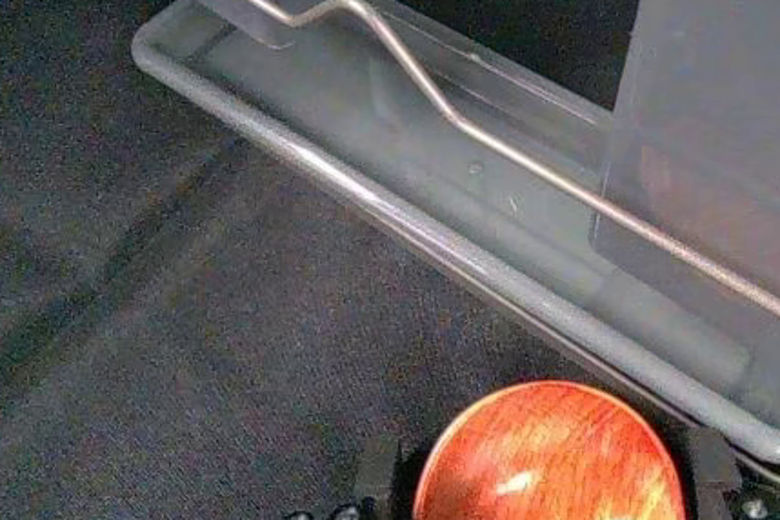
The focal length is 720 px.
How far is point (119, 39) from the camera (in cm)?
25.6
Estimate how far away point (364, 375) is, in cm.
20.2
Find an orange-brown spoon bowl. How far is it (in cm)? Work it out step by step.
Location: (551, 491)
Edges: (414, 505), (681, 492)
Apparent size = √((681 - 414)² + (505 - 492)²) = 267 px
True size ≈ 6.4 cm
Distance = focal length × true size / apparent size = 720 × 6.4 / 267 = 17.3 cm
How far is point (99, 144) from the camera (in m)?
0.23
